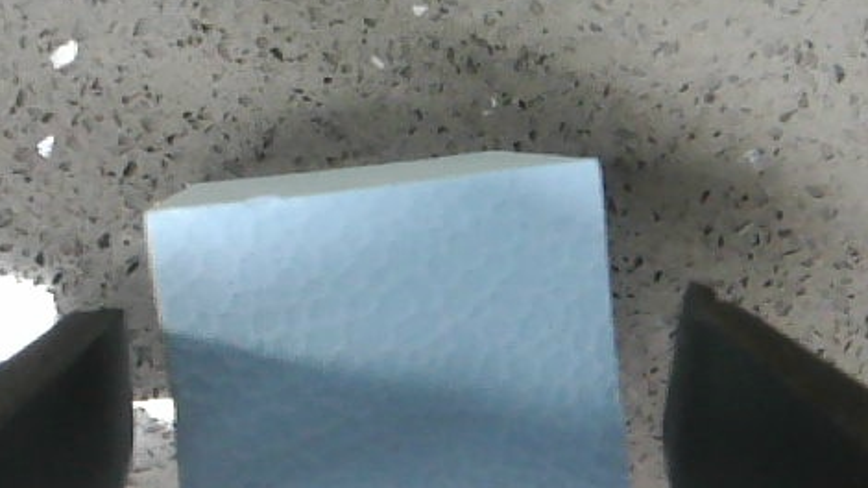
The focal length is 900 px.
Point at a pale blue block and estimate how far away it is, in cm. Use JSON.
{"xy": [392, 361], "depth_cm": 11.8}
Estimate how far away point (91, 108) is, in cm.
17.2
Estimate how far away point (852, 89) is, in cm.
19.0
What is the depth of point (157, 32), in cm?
17.3
